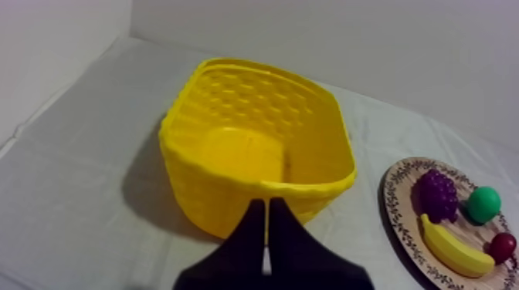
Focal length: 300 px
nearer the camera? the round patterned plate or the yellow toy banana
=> yellow toy banana
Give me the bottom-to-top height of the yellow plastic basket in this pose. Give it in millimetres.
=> 115
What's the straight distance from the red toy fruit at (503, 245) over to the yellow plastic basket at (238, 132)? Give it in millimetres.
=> 485
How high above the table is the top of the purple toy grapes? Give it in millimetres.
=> 53
